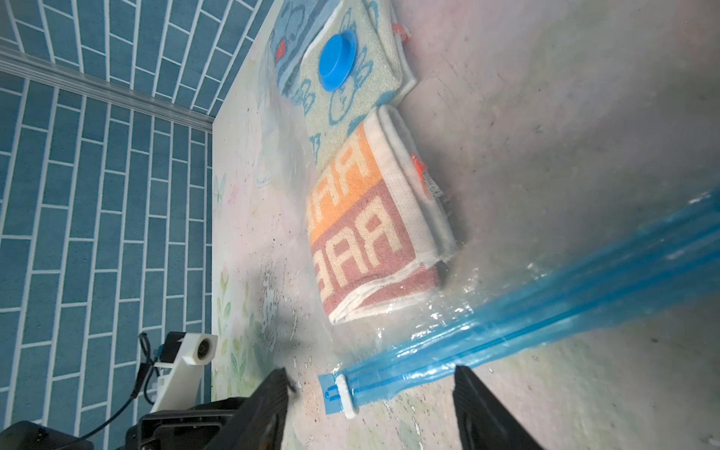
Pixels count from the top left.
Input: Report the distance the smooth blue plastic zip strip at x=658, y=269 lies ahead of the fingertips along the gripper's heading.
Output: about 31 mm
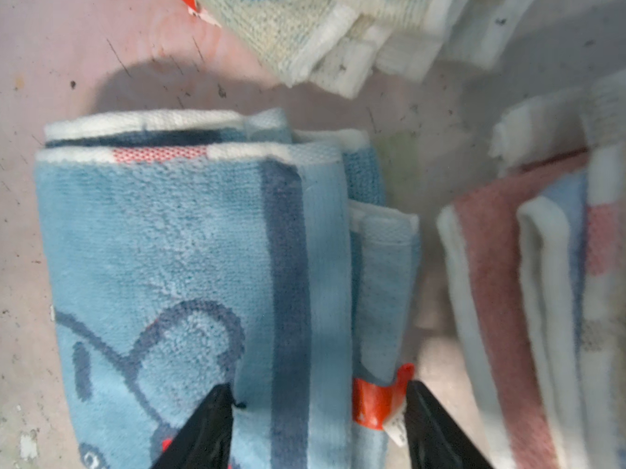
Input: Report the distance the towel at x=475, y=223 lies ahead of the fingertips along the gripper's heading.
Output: about 15 mm
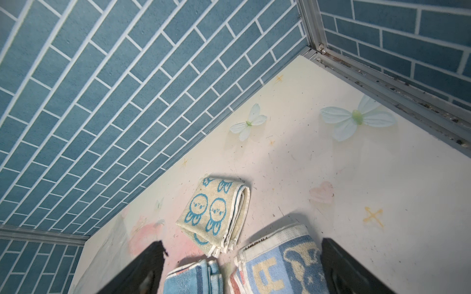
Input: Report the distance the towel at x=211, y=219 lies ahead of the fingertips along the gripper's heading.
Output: about 189 mm
